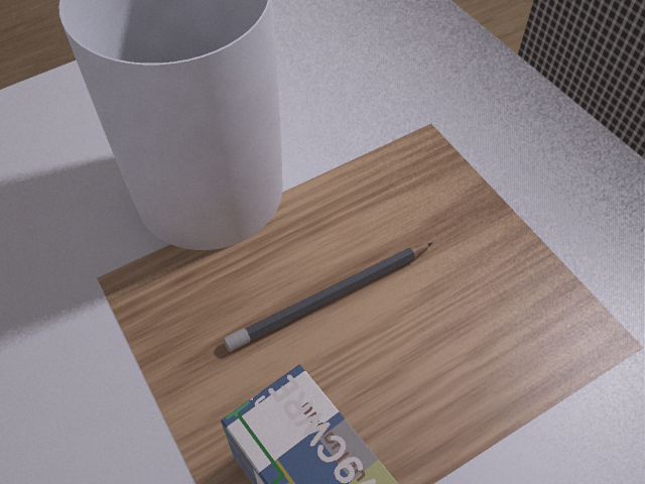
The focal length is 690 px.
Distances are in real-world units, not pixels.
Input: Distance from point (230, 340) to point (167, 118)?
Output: About 133 millimeters
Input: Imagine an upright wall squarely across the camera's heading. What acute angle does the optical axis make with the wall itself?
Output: About 34 degrees
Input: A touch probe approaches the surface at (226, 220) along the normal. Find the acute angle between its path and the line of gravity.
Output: About 88 degrees
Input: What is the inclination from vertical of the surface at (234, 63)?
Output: About 0 degrees
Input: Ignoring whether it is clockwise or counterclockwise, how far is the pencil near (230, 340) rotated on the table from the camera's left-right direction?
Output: About 30 degrees
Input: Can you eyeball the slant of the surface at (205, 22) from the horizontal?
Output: About 89 degrees
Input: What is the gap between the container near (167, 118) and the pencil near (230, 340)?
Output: About 60 millimeters
